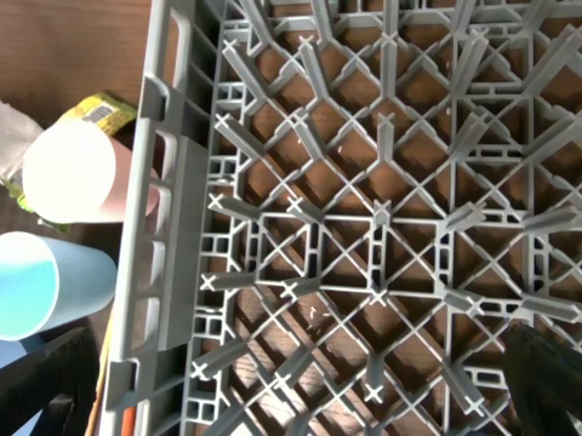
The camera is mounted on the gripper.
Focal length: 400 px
hand lateral shift for the pale pink cup (millimetres): left by 166
camera-to-pale pink cup distance (millimetres): 286
